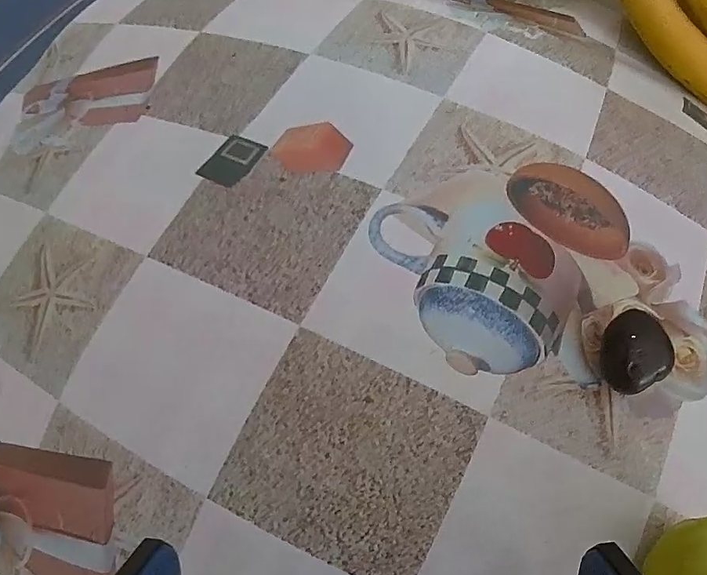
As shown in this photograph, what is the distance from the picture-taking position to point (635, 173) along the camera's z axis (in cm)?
18.4

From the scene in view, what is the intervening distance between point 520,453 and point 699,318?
0.097 metres

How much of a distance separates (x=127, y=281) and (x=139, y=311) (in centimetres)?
1.5

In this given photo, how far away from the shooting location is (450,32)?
22.2 centimetres

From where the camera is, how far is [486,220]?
0.172m

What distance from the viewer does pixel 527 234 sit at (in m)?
0.170

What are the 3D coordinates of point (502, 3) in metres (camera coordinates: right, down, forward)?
(0.083, -0.177, 0.245)

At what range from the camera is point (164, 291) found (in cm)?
16.1

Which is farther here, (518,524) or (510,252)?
(510,252)

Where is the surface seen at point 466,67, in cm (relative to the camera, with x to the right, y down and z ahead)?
(5.1, -10.7, 20.9)

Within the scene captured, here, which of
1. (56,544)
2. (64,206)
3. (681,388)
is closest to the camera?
(56,544)

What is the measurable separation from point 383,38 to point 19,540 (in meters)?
0.262

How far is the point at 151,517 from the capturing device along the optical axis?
125 mm

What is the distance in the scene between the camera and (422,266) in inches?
6.41

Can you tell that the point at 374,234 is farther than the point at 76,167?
No

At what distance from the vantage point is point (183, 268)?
0.539 feet

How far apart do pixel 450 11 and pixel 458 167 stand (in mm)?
120

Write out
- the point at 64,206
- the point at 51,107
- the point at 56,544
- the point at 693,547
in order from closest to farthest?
the point at 693,547 < the point at 56,544 < the point at 64,206 < the point at 51,107

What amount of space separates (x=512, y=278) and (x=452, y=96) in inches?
3.61

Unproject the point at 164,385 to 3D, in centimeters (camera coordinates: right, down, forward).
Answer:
(-6.1, 2.9, 14.5)

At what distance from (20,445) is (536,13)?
332 mm

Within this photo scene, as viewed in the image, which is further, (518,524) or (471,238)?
(471,238)

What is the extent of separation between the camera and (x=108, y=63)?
0.731 feet
